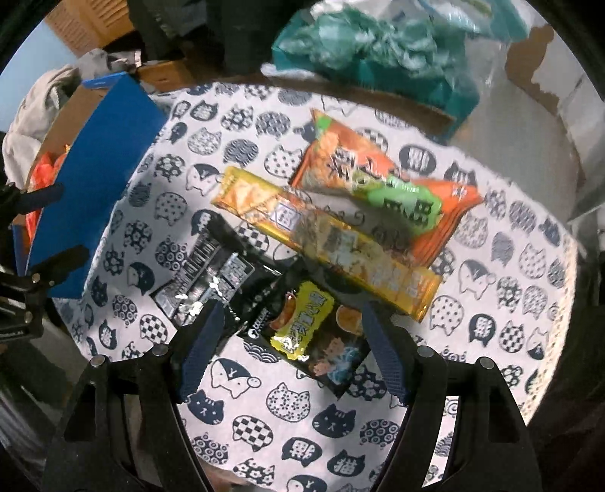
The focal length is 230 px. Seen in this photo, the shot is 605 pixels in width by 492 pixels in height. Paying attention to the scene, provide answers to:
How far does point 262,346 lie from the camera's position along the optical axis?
0.190 metres

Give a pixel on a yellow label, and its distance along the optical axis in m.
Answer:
(306, 333), 0.174 m

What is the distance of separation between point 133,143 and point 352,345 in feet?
1.119

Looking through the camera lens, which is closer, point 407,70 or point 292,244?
point 292,244

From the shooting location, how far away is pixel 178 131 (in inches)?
9.63

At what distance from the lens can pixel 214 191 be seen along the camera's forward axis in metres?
0.236

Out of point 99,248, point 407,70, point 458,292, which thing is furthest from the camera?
point 99,248

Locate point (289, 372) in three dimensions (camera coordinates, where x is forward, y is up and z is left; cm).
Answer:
(19.1, -11.6, 0.3)

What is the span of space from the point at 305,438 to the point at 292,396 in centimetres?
4.8

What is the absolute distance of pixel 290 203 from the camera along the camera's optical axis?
0.193 meters

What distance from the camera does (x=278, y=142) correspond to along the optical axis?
0.769 ft

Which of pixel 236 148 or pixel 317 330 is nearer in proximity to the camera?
pixel 317 330

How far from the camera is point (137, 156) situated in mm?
252

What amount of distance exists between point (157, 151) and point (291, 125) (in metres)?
0.171

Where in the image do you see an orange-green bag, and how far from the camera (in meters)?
[382,186], 0.153 meters

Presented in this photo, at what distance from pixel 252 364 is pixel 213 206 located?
164 mm

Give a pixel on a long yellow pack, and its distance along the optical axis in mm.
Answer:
[325,242], 186 mm

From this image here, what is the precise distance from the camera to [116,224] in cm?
23.2

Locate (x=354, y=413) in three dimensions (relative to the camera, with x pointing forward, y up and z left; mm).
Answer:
(171, -156, -58)

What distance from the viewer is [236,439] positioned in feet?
0.528
